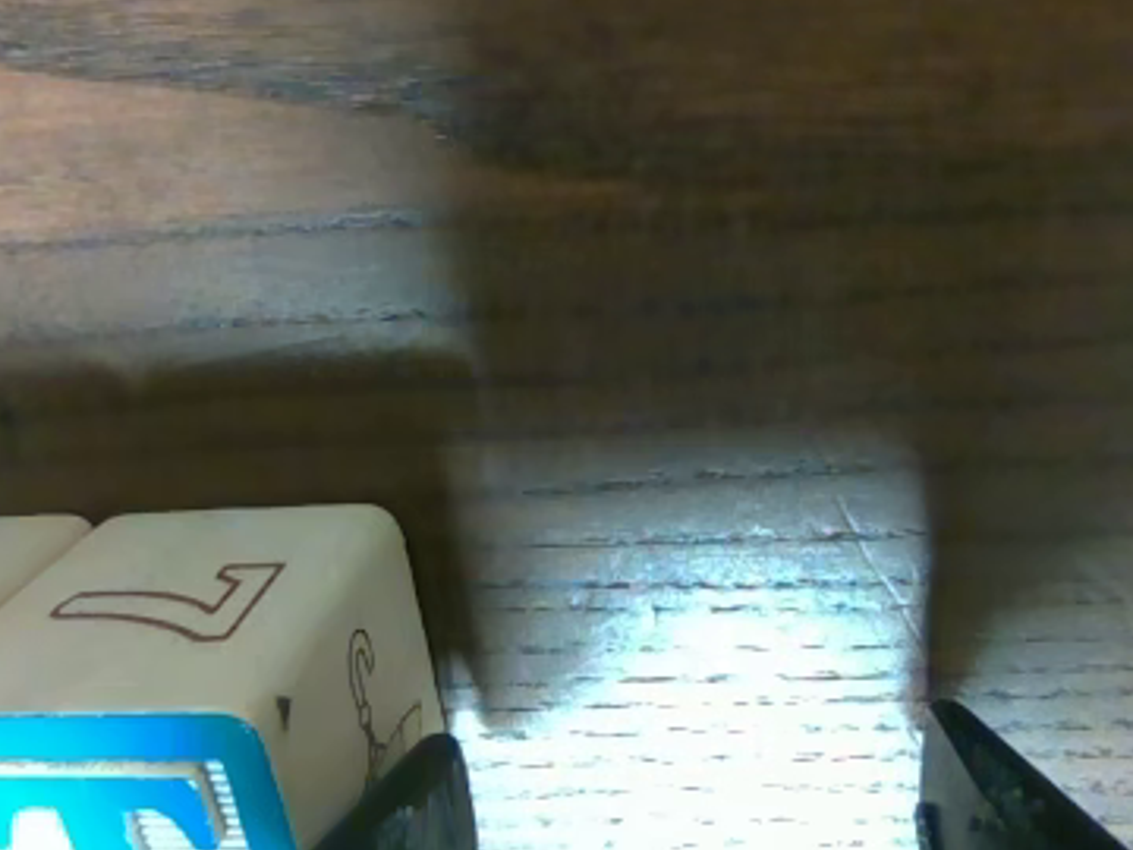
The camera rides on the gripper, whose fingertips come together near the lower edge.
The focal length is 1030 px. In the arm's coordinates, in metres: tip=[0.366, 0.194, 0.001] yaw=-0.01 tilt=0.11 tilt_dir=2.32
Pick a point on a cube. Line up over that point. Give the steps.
Cube: at (140, 741)
Spot straight below the gripper: (669, 746)
Gap right in the picture ≈ -0.035 m
Gap up in the picture ≈ 0.021 m
Picture right, in the arm's axes = (cos(yaw), sin(yaw)) = (cos(-0.01), sin(-0.01)) = (1.000, -0.010)
Picture up, in the arm's axes = (-sin(yaw), cos(yaw)) = (0.010, 1.000)
Move = gap right × picture right + gap up × picture up = -0.035 × (1.000, -0.010) + 0.021 × (0.010, 1.000) = (-0.035, 0.021) m
New position = tip + move = (0.366, 0.194) + (-0.035, 0.021) = (0.331, 0.215) m
Length of the move = √((-0.035)² + 0.021²) = 0.041 m
Lined up before the move (within 0.02 m)? 0.041 ≥ 0.02, so no
